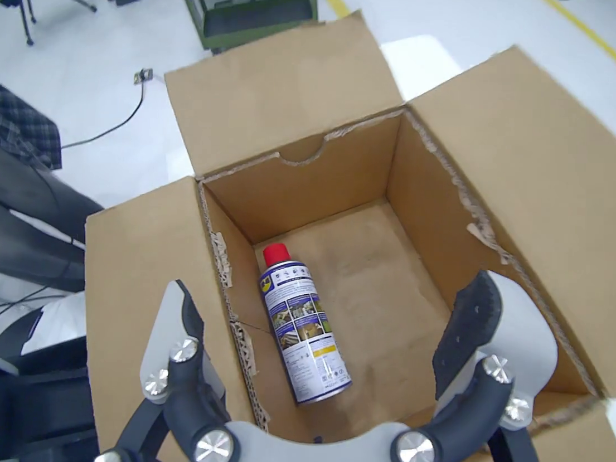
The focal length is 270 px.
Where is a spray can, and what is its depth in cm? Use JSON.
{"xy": [315, 365], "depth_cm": 27.6}
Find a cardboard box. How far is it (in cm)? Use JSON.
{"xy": [493, 171], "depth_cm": 22.0}
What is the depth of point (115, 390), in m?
0.194
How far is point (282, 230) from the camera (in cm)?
38.8
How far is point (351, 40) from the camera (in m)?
0.267
